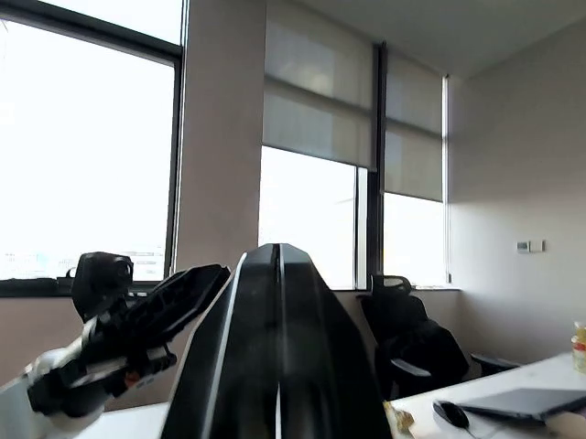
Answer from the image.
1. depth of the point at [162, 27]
It's roughly 158.3 cm from the lens.
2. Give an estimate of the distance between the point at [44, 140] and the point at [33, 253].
Just about 55.0 cm.
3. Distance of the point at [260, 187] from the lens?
168.1 cm or so.
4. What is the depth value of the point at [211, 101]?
The depth is 159.5 cm.
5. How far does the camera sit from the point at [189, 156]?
Close to 152.7 cm.
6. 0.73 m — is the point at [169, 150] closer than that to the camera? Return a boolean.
false
